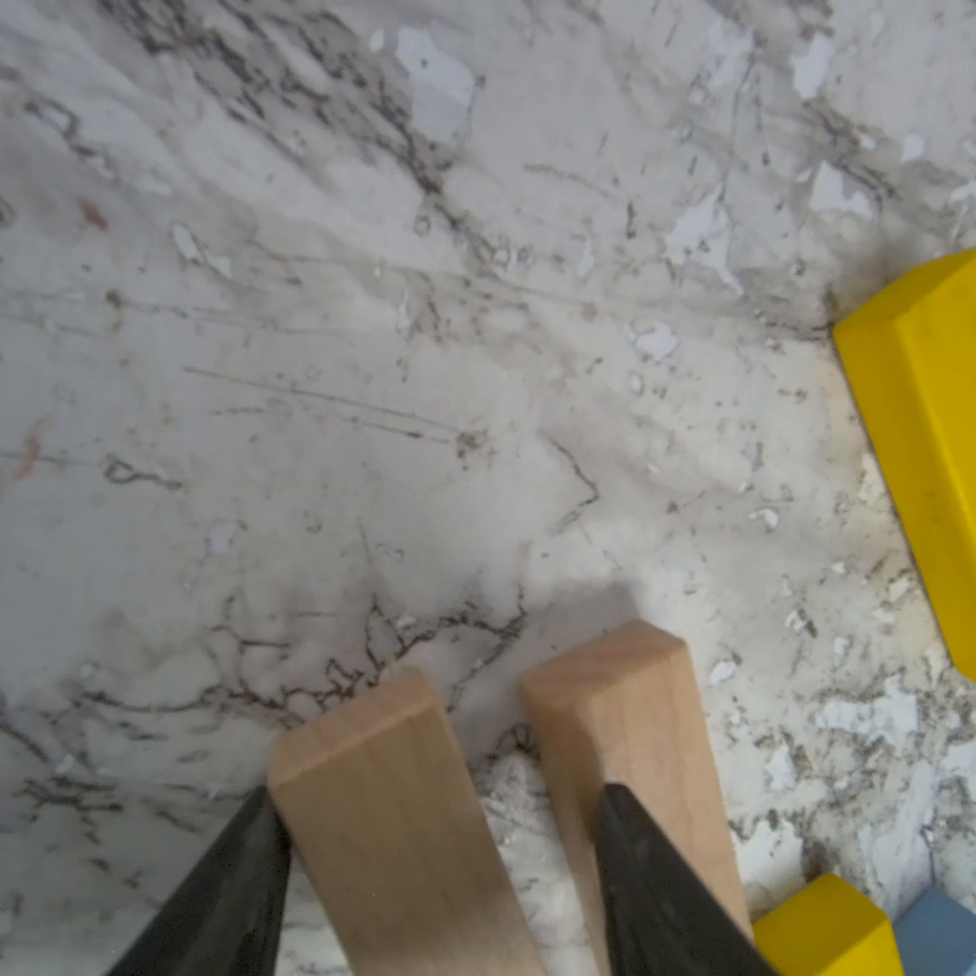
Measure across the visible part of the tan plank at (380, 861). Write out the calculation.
True span ≈ 2.7 cm
Edges: (315, 889), (484, 819)
Span in pixels = √((484 - 315)² + (889 - 819)²) = 183 px
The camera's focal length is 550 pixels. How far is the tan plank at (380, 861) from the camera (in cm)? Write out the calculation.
Distance from the camera = focal length × true span / span in pixels = 550 × 2.7 / 183 = 8.1 cm
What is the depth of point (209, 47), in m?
0.08
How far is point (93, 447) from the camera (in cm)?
8.5
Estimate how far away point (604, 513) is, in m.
0.11
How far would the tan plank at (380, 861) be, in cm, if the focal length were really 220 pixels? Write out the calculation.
Distance from the camera = focal length × true span / span in pixels = 220 × 2.7 / 183 = 3.2 cm
